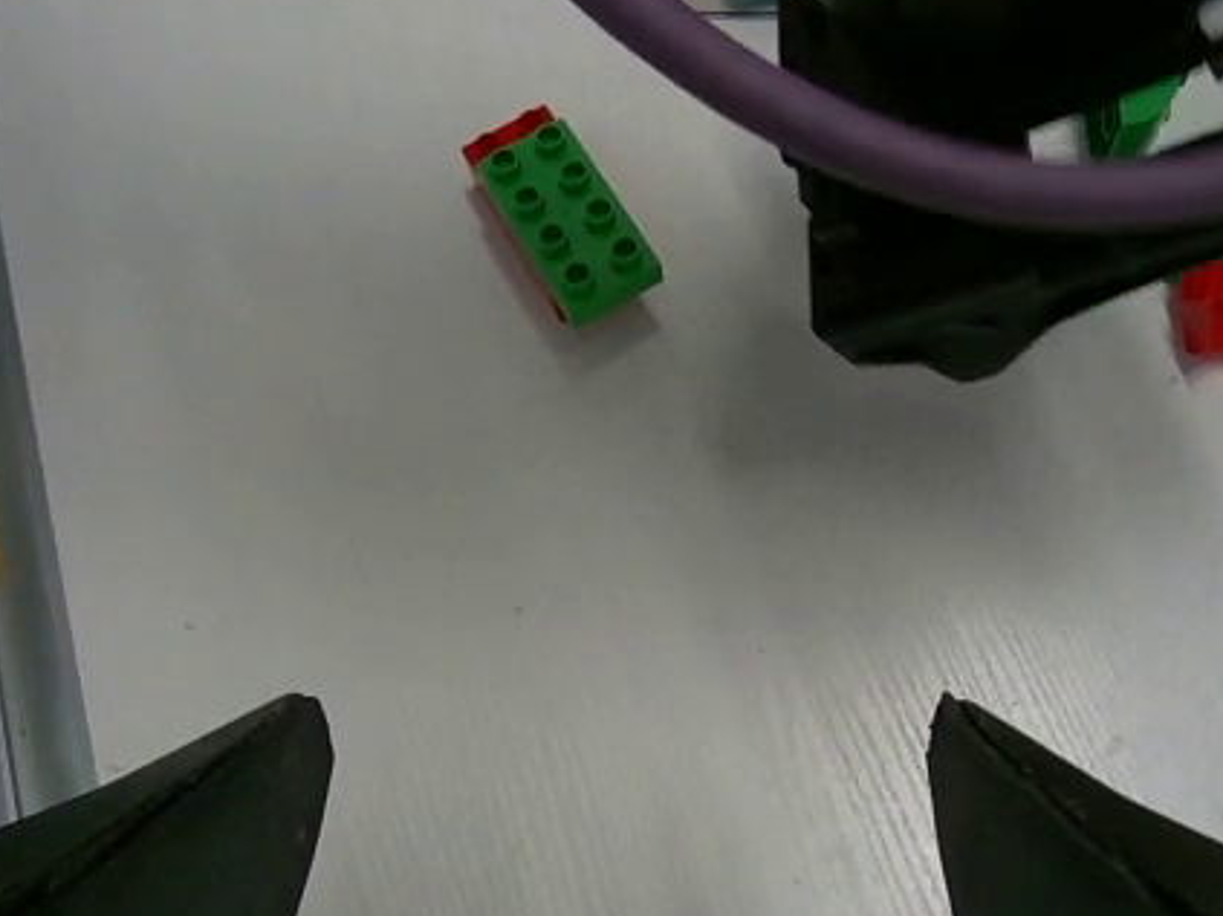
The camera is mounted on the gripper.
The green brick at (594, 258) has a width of 3.1 cm.
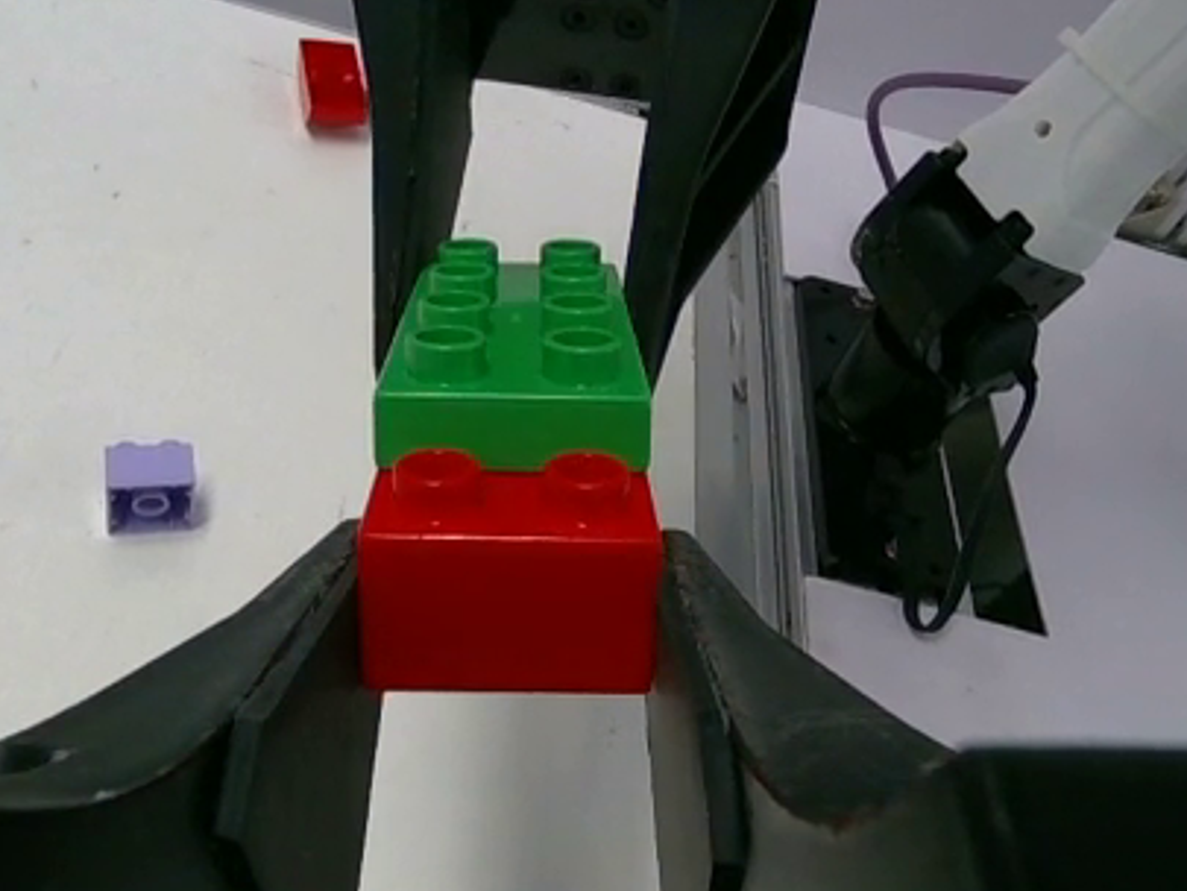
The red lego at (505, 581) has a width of 3.2 cm.
